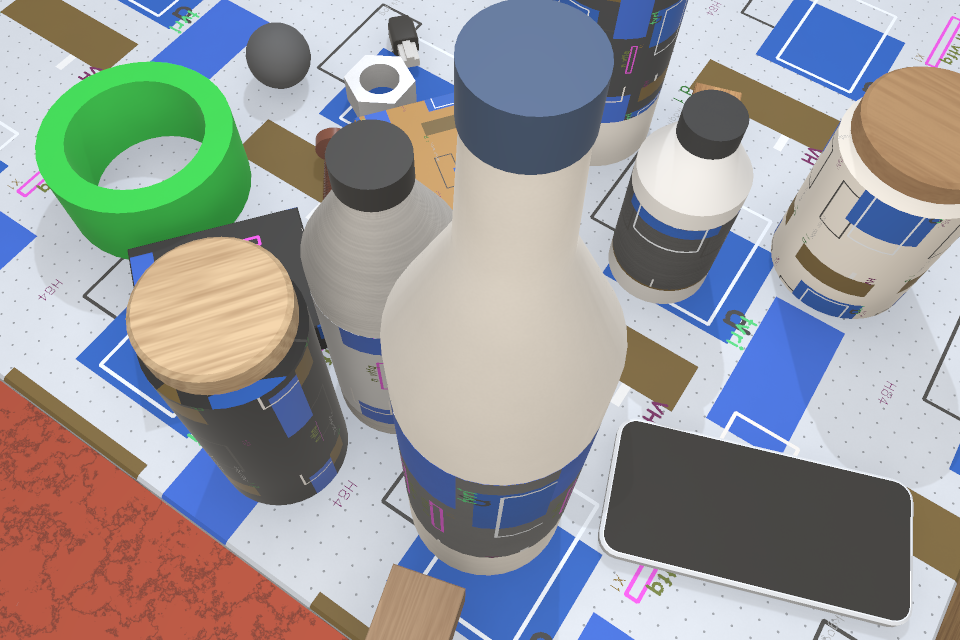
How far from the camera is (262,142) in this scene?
1.725ft

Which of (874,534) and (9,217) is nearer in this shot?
(874,534)

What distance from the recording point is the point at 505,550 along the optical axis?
36.3cm

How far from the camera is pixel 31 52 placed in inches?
21.87

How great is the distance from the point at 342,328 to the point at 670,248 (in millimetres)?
180

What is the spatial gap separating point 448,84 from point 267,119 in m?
0.118

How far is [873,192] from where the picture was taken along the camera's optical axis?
38.9 cm

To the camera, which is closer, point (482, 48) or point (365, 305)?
point (482, 48)

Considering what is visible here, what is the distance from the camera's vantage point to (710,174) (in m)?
0.392

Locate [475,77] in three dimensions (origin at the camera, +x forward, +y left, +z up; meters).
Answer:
(0.156, 0.001, 0.045)

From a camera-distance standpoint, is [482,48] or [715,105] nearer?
[482,48]

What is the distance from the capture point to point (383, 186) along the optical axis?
28.2 centimetres

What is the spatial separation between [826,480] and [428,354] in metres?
0.278

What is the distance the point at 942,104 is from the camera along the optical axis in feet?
1.279

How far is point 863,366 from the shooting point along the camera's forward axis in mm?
465

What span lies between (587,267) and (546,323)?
0.020 meters

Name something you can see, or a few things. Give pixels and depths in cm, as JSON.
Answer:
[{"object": "ball", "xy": [278, 55], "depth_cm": 51.4}]

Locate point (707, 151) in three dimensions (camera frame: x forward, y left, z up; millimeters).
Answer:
(382, -102, 76)
